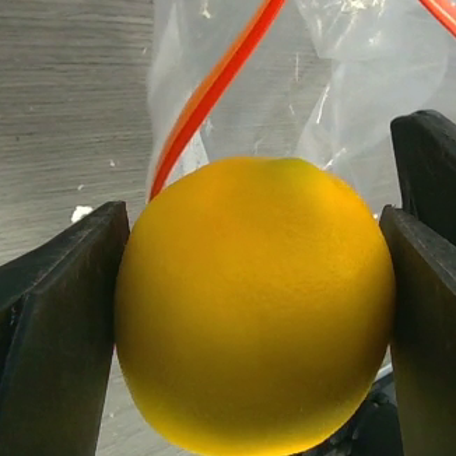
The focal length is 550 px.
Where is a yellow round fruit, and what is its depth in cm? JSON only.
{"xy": [255, 294], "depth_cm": 10.4}
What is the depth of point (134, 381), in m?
0.114
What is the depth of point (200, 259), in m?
0.108
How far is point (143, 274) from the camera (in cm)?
11.3
